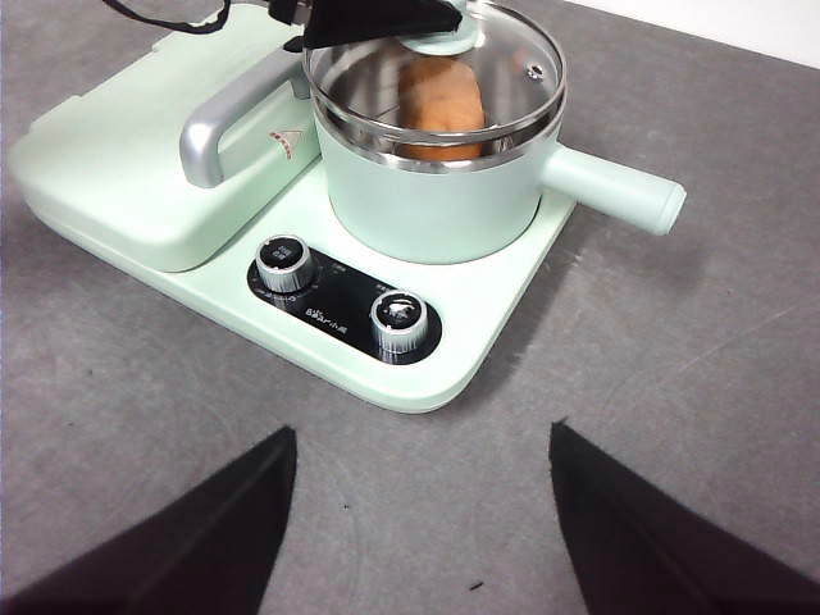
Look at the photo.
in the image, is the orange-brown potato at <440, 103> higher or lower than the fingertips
Higher
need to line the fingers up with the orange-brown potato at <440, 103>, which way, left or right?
Right
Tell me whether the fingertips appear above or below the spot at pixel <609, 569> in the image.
Above
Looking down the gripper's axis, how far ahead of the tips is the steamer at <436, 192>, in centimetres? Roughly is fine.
22 centimetres
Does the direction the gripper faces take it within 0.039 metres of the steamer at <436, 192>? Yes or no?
Yes
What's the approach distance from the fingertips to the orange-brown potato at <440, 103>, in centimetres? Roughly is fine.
27 centimetres
